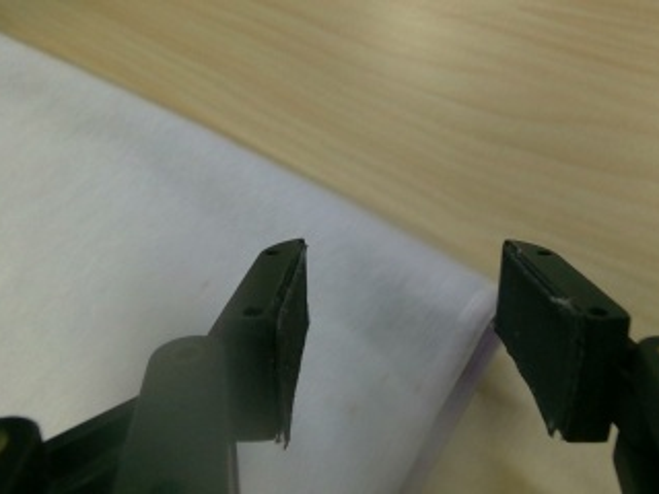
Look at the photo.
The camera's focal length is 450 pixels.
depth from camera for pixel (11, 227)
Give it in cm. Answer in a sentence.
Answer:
By my estimate, pixel (11, 227) is 20.7 cm from the camera.
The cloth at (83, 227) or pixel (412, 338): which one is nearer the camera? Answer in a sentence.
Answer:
Of the cloth at (83, 227) and pixel (412, 338), the one in front from the camera's view is pixel (412, 338).
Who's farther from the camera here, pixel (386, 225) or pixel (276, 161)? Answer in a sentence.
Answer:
Seen from the camera, of pixel (386, 225) and pixel (276, 161) the further one is pixel (276, 161).
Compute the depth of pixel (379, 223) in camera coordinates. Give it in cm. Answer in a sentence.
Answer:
Pixel (379, 223) has a depth from the camera of 16.6 cm.
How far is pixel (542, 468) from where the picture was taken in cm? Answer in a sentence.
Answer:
Relative to the camera, pixel (542, 468) sits at a depth of 11.8 cm.
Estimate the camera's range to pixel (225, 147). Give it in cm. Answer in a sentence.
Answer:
From where the picture was taken, pixel (225, 147) is about 20.0 cm away.
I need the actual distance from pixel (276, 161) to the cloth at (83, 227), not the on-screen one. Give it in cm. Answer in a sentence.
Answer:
Measured in 3D, the distance from pixel (276, 161) to the cloth at (83, 227) is 8.6 cm.
